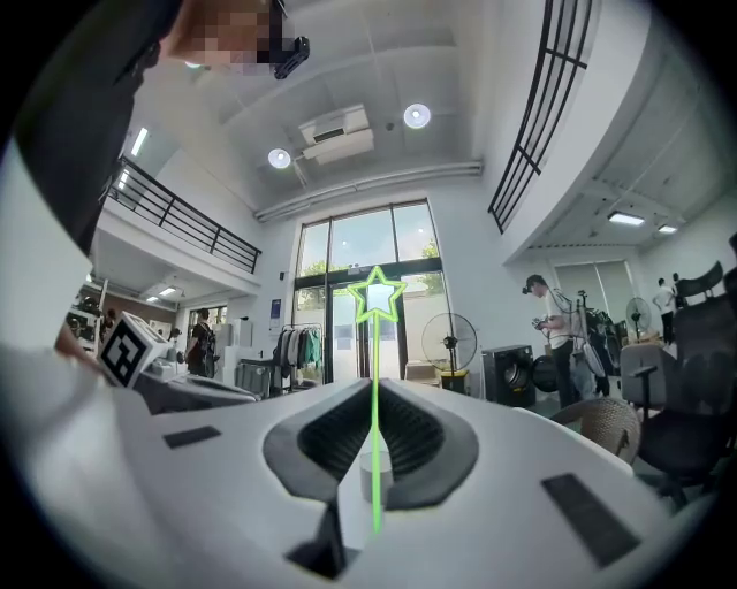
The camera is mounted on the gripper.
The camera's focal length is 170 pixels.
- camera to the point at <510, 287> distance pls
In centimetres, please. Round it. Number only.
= 287
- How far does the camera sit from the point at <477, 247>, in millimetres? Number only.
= 3246
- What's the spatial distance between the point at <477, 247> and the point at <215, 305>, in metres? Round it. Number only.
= 7.76
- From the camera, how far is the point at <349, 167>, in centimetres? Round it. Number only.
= 445
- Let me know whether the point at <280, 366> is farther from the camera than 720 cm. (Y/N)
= N.
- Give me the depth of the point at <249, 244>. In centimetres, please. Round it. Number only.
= 423
